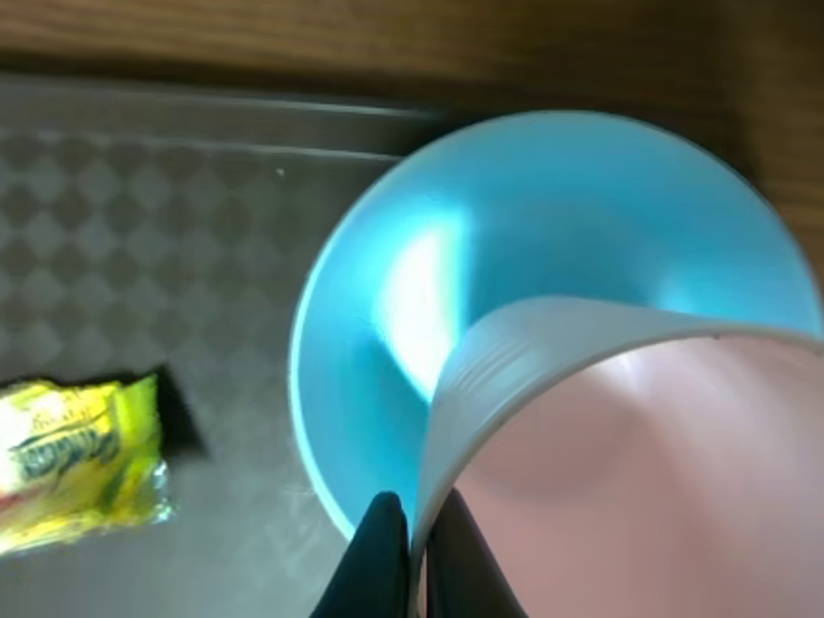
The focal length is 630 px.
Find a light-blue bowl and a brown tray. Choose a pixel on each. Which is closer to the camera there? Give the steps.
Light-blue bowl: at (556, 201), depth ≈ 17.6 cm
Brown tray: at (58, 228), depth ≈ 19.9 cm
Comparison: 17.6 < 19.9
Answer: light-blue bowl
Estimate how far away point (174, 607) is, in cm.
20.9
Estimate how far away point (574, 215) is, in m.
0.18
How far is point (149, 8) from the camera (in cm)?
19.2
